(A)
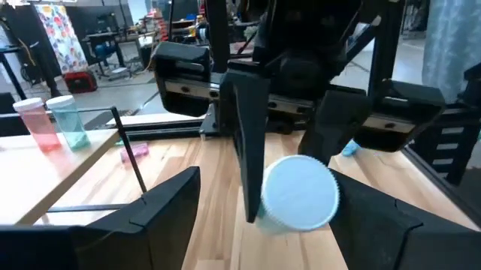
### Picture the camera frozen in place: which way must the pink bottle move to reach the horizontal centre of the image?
right

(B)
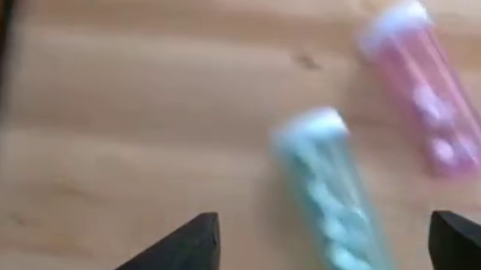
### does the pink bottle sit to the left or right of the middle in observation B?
right

